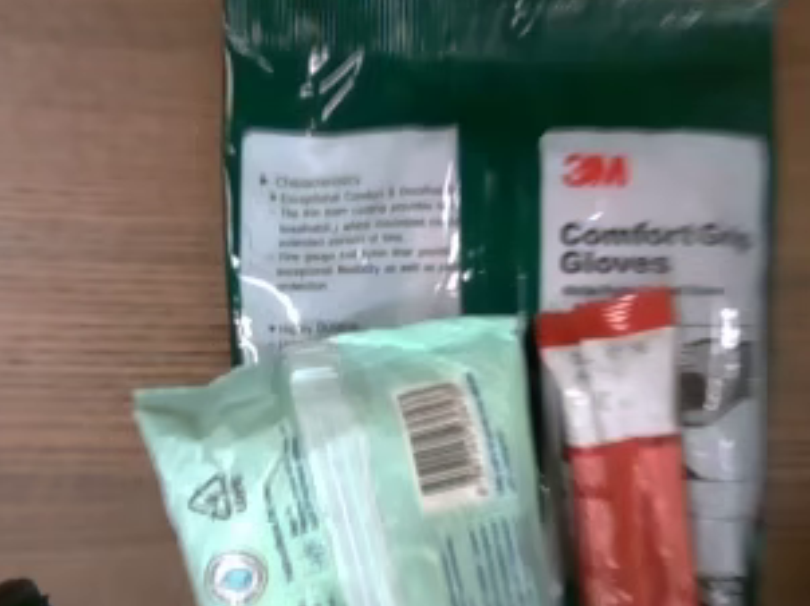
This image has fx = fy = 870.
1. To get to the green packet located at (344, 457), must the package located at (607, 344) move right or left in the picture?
Left
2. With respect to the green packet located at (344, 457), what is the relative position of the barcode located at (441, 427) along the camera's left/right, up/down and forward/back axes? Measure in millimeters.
20 mm to the right, 6 mm up and 5 mm forward
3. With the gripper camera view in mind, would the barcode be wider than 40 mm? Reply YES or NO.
NO
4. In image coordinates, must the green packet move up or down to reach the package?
Up
